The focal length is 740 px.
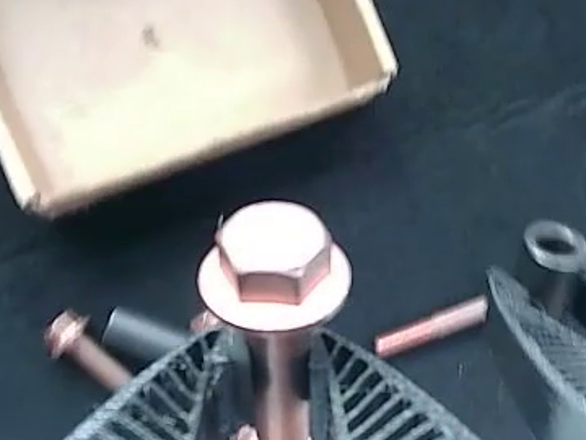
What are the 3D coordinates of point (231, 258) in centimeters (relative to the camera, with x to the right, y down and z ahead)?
(-0.9, 0.6, 11.0)

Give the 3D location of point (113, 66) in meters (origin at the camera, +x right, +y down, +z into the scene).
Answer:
(-0.075, -0.064, 0.318)

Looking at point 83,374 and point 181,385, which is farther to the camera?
point 83,374

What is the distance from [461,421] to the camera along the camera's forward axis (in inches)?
13.06

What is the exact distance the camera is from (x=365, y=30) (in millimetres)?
322

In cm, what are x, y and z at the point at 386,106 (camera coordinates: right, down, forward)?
(4.4, -5.3, 34.9)

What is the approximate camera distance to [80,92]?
1.030ft

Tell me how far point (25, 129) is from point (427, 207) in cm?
17.7

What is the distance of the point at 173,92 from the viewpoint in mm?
321

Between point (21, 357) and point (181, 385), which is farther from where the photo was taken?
point (21, 357)

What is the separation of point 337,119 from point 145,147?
3.48 inches

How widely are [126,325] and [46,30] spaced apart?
0.413ft

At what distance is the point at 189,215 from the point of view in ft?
1.073

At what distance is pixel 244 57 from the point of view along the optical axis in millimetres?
328

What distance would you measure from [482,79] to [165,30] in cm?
15.2

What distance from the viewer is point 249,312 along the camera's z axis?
0.112m

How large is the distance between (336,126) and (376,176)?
3.0cm

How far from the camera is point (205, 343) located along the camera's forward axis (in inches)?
4.97

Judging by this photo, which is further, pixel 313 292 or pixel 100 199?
pixel 100 199

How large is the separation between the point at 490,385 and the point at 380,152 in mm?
120

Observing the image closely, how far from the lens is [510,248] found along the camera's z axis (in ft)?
1.145
